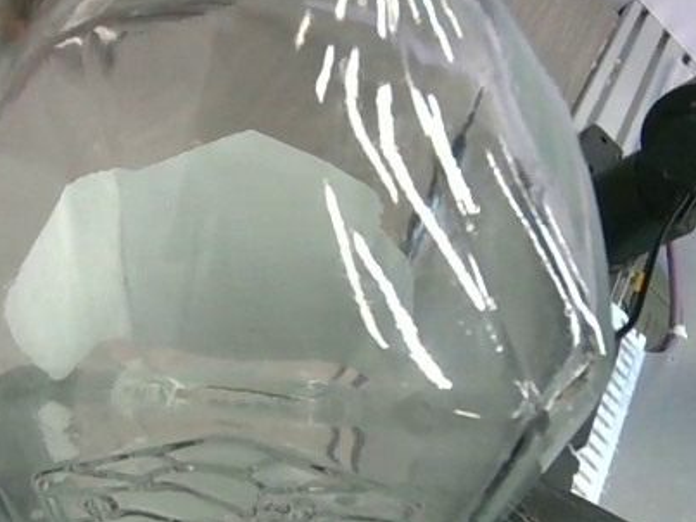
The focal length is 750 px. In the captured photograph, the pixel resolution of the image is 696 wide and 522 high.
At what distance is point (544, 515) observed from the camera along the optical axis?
0.09 metres

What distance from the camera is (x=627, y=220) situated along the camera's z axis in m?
0.50

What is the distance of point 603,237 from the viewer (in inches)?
20.27

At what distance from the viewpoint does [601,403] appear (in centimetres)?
49.3

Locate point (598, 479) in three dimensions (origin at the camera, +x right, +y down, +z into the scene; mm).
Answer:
(150, 133, 464)

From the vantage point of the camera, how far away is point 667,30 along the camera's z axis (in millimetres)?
760

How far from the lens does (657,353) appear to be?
0.55 metres

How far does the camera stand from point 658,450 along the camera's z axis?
0.51 meters

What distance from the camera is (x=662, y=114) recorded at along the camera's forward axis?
465mm

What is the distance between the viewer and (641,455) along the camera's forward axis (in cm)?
49.6
